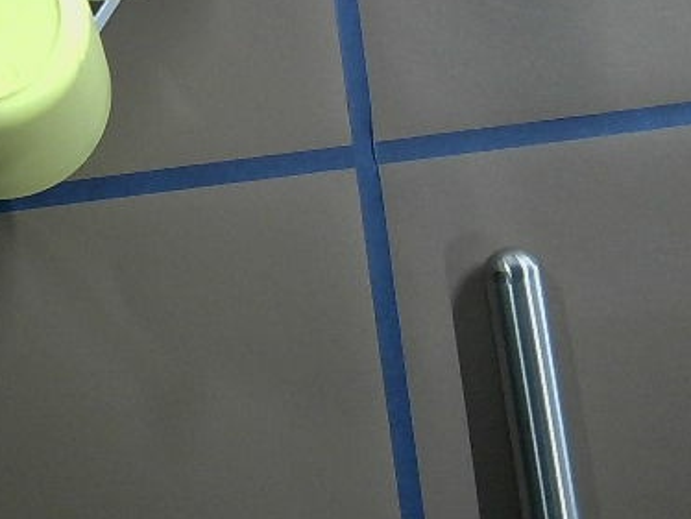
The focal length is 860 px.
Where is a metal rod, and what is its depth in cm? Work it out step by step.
Pixel: (518, 287)
Endpoints: (520, 450), (568, 441)
Size in the image = sqrt((568 - 520)**2 + (450 - 441)**2) = 49 px
Real size ~ 1.9 cm
Depth = focal length * real size / size in the image = 860 * 1.9 / 49 = 33.3 cm
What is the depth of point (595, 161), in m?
0.36
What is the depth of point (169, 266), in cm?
36.4
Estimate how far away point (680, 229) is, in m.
0.36
